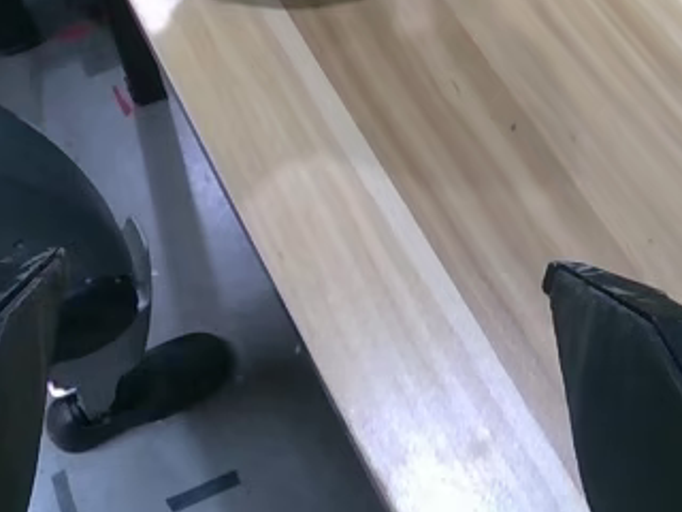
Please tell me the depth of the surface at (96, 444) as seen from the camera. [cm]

86.2 centimeters

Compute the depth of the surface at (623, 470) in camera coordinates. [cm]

10.8 centimeters

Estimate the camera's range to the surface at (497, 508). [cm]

27.3 centimeters

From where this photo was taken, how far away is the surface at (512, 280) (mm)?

300 millimeters

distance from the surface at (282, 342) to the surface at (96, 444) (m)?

0.223 meters

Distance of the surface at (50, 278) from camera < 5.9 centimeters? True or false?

false

